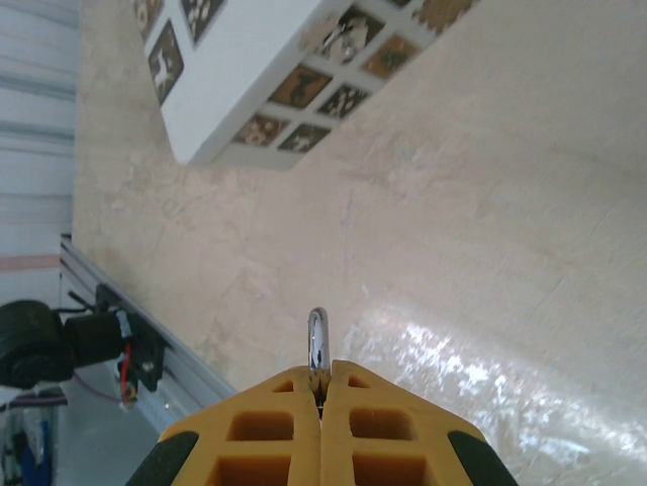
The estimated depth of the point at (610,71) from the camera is 16.3 cm.
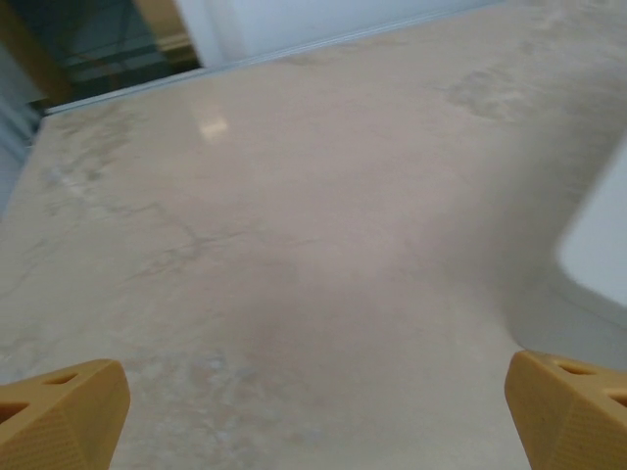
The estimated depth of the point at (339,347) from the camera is 24.0 cm.
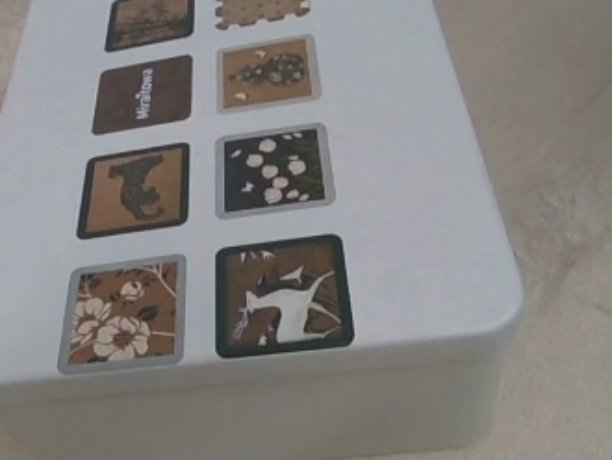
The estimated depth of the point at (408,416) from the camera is 23.9 cm.
